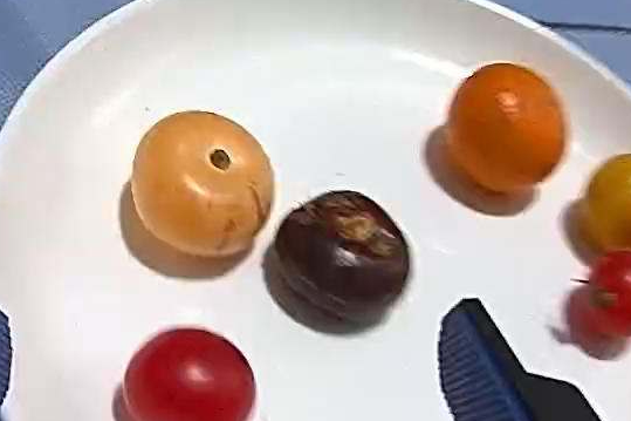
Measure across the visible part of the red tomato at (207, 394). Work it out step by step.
True size ≈ 3.2 cm
Edges: (121, 394), (254, 394)
Size in pixels = 254 − 121 = 133 px
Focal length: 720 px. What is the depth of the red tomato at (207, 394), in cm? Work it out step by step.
Distance from the camera = focal length × true size / size in pixels = 720 × 3.2 / 133 = 17.3 cm
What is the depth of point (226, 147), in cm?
20.6
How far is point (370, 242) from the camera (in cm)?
20.0
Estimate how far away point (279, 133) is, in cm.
25.3
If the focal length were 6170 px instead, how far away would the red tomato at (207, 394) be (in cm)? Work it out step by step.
Distance from the camera = focal length × true size / size in pixels = 6170 × 3.2 / 133 = 148.5 cm
